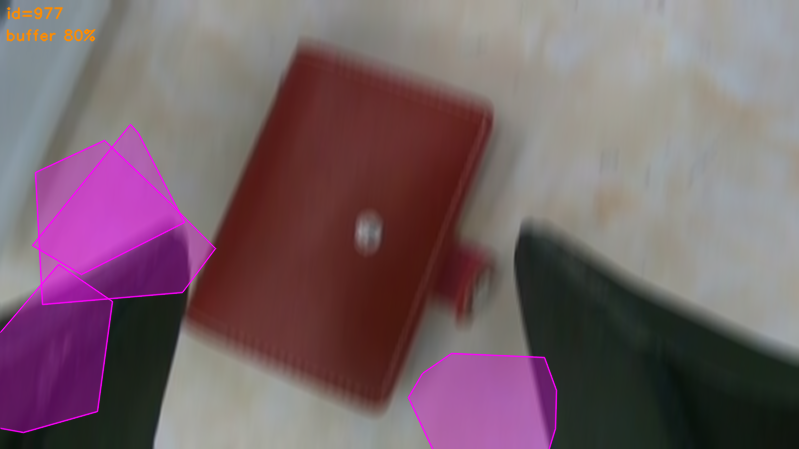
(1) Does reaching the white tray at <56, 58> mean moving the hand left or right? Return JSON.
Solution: {"estimate": "left"}
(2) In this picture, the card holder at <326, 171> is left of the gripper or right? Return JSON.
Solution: {"estimate": "left"}
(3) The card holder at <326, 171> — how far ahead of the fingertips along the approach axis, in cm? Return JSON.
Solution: {"estimate_cm": 6.5}
